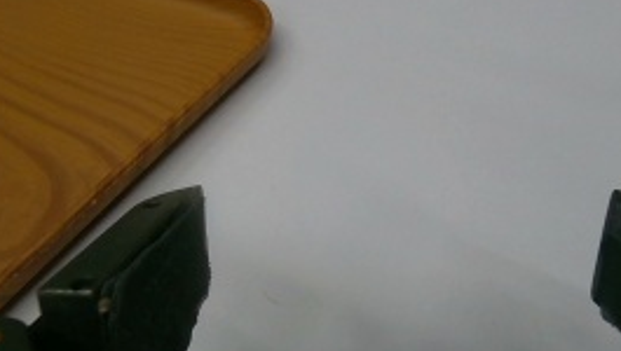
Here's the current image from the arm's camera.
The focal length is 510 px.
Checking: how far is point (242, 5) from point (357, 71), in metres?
~0.064 m
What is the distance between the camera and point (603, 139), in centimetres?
~18.8 cm
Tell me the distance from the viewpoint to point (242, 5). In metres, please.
~0.240 m
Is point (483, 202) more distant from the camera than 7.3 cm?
yes
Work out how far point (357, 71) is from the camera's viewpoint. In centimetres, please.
~22.2 cm
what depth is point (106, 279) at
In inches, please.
~2.6 in
